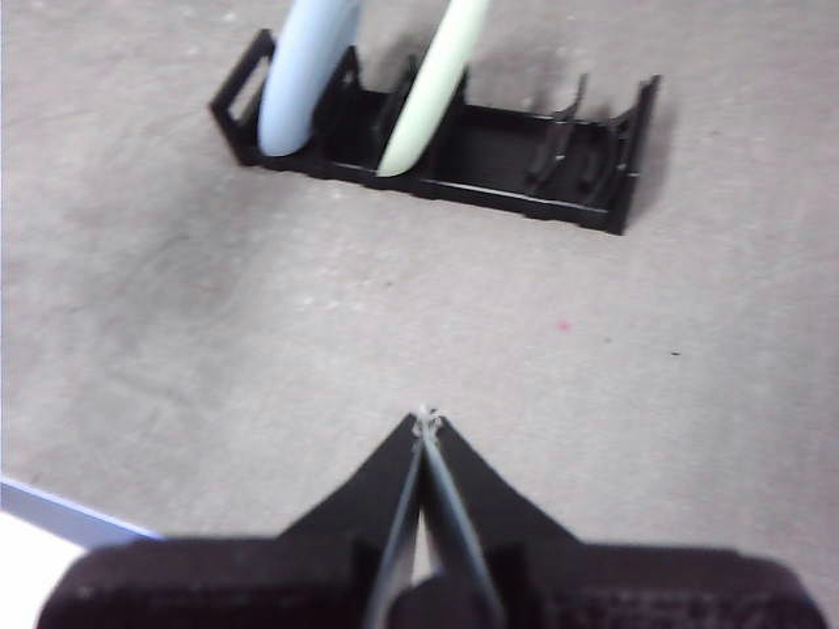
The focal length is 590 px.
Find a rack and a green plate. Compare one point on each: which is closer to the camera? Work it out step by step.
Rack: at (525, 157), depth ≈ 57.8 cm
Green plate: at (433, 85), depth ≈ 44.1 cm
Comparison: 44.1 < 57.8
Closer to the camera: green plate
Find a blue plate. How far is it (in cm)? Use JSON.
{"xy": [304, 72], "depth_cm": 48.5}
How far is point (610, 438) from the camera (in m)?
0.45
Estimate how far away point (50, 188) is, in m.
0.64
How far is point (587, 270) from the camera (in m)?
0.52
